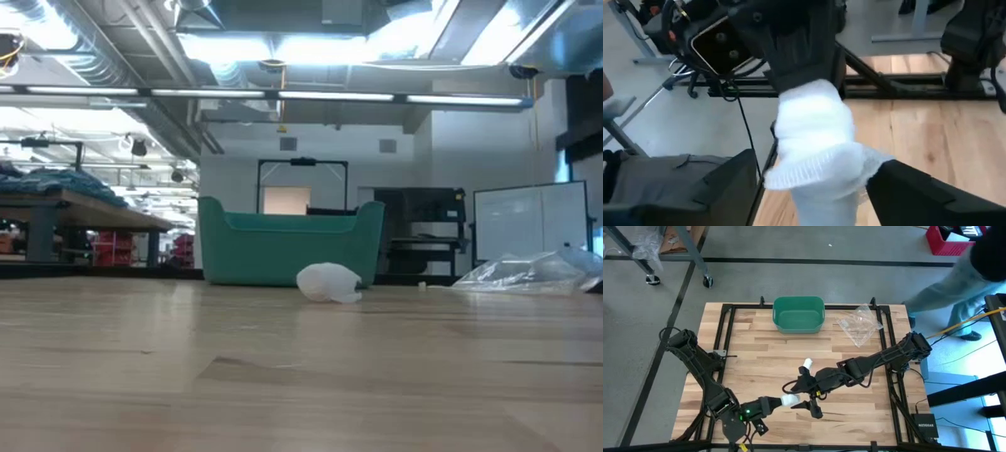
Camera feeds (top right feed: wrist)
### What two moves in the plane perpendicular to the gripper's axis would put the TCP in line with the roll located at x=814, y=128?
Right 0.0 cm, then up 2.0 cm

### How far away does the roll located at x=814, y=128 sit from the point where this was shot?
9.6 cm

